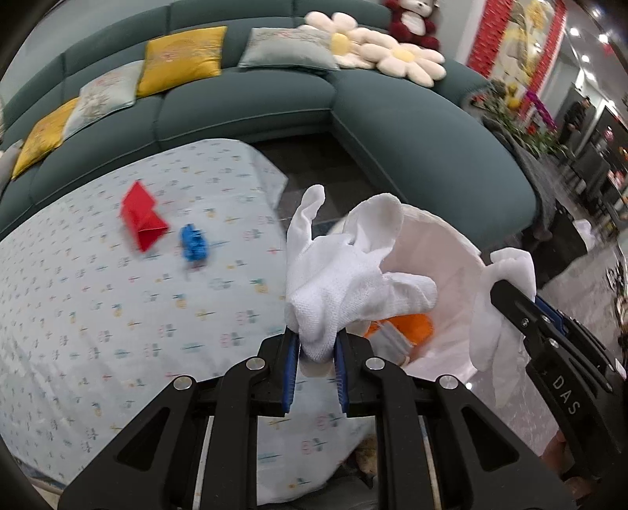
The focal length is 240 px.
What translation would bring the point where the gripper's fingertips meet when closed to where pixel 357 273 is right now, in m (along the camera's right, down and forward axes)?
(0.019, -0.027, -0.027)

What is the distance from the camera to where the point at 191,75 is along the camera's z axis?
70.4cm

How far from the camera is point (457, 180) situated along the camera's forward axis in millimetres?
516

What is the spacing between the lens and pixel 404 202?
59.4 centimetres

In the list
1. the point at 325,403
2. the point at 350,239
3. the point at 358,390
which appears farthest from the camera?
the point at 325,403

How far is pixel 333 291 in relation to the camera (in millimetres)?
93

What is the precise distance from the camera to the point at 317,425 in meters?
0.190

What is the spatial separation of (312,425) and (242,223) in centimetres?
25.4

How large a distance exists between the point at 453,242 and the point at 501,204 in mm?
389

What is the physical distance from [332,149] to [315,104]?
0.387 meters

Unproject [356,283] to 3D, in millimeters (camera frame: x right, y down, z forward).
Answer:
(18, 12, 102)

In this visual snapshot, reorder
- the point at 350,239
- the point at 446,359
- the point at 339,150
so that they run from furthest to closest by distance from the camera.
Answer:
the point at 339,150
the point at 446,359
the point at 350,239

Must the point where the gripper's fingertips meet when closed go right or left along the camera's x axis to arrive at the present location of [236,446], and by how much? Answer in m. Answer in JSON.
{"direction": "left", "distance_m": 0.018}

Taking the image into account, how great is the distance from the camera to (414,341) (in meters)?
0.365

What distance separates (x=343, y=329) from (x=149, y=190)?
405 mm

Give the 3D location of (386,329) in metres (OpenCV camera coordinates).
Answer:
(0.105, 0.109, 0.335)

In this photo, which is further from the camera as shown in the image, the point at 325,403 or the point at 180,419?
the point at 325,403

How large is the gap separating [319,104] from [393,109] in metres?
0.293

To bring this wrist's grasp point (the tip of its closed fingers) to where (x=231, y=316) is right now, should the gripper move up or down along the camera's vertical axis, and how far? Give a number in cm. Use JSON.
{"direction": "down", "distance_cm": 3.0}

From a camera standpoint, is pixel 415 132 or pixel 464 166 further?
pixel 415 132

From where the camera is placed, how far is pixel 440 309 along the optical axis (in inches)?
14.43

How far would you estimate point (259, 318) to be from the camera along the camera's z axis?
0.244 m

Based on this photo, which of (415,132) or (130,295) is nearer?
(130,295)

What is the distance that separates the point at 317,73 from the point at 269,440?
1192mm

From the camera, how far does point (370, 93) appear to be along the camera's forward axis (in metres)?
0.751

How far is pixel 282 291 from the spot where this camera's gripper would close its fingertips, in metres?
0.138

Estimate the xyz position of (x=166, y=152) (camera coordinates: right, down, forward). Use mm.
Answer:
(-304, -210, 396)
